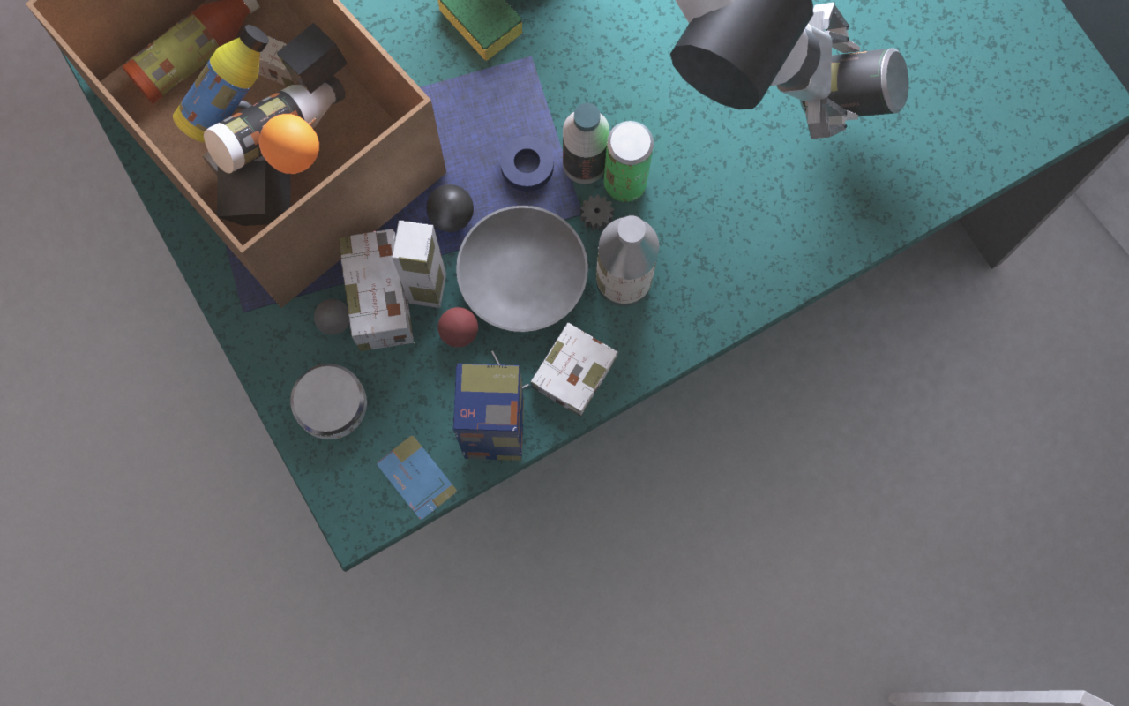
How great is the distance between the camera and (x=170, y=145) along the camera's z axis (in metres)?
1.765

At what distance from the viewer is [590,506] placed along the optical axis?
232.4cm

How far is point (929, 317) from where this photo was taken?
239.9 centimetres

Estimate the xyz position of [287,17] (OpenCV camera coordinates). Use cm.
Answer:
(-34.8, -42.2, 180.6)

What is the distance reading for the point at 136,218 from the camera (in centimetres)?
243.5

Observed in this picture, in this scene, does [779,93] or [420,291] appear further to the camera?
[779,93]

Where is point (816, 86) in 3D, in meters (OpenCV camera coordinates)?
(0.272, -0.288, 1.554)

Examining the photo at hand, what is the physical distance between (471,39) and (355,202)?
0.295 metres

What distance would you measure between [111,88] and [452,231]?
1.538 feet

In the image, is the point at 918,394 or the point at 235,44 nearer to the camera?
the point at 235,44

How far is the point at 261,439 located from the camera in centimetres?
234.7

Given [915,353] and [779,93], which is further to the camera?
[915,353]

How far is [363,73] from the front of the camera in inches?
67.76

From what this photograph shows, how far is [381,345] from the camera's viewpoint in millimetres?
1698

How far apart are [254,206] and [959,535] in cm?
129.3

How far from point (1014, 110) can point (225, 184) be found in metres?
0.963

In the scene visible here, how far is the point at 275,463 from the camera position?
2.338 metres
